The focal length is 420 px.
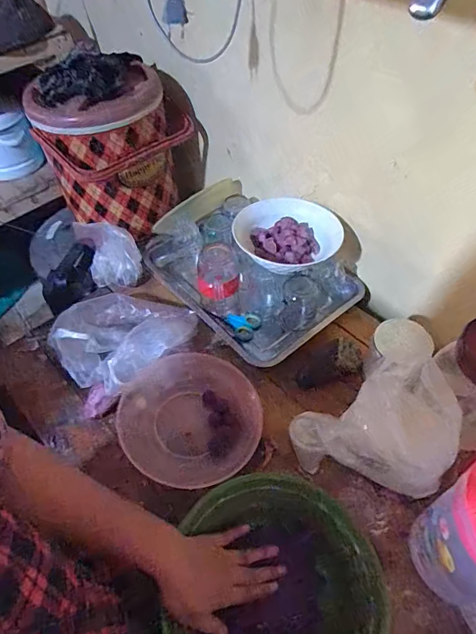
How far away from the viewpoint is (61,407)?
702mm

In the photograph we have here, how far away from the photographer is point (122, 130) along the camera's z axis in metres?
0.836

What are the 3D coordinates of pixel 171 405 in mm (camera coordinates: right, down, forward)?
(-109, 145, 691)

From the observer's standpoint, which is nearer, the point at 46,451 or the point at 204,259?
the point at 46,451

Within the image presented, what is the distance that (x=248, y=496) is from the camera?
54.4cm

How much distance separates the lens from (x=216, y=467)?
608 millimetres

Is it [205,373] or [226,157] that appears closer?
[205,373]

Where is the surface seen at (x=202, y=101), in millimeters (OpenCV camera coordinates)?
(-88, -524, 1016)

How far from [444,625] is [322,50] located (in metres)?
0.832

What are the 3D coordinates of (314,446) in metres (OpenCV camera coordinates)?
(0.106, 0.179, 0.582)

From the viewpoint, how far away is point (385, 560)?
562mm

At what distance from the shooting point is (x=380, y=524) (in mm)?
586

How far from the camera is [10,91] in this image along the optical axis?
1.092 m

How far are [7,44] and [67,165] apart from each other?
17.13 inches

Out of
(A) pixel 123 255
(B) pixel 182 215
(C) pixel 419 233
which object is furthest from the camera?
(B) pixel 182 215

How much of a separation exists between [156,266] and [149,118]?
301 mm

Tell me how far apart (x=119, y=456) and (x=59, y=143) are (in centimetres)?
62.4

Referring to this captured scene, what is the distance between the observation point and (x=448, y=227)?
69.7 cm

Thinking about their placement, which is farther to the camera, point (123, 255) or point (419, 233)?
point (123, 255)

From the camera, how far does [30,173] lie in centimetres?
124.9

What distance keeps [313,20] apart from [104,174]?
18.45 inches

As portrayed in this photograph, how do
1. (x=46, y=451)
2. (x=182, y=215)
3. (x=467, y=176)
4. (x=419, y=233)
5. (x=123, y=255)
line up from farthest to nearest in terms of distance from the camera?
(x=182, y=215), (x=123, y=255), (x=419, y=233), (x=467, y=176), (x=46, y=451)

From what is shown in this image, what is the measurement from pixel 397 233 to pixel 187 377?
453 mm
